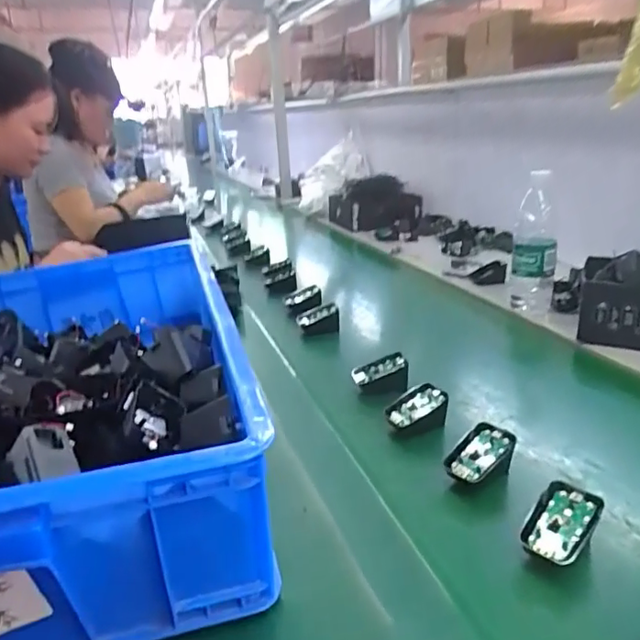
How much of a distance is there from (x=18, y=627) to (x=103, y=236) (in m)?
1.511

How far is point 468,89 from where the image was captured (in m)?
1.752

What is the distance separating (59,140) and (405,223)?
1096mm

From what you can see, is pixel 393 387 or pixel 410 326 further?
pixel 410 326

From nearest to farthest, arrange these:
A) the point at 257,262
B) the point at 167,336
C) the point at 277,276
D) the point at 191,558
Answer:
the point at 191,558, the point at 167,336, the point at 277,276, the point at 257,262

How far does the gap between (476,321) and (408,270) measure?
0.783ft

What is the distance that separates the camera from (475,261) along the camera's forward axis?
52.36 inches

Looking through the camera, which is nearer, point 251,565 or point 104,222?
point 251,565

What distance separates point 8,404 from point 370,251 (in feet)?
3.886

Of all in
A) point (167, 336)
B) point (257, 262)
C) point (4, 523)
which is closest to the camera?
point (4, 523)

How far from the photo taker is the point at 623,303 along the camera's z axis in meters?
0.760

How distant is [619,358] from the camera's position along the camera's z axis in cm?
76.6

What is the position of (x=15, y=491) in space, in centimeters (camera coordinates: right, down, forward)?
(-17.8, 10.0, 32.2)

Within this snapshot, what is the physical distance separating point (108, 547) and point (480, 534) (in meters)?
0.307

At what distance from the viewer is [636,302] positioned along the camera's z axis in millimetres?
752

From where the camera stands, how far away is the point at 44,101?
111.9 cm

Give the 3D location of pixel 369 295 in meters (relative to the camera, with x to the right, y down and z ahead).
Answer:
(0.146, -0.072, 1.639)

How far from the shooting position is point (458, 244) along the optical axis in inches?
52.99

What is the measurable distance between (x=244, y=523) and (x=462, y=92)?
1.718 metres

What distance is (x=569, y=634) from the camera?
0.382m

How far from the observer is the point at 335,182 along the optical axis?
208.2 centimetres

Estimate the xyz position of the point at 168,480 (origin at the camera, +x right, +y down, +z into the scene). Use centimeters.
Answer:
(-9.4, 9.9, 34.0)
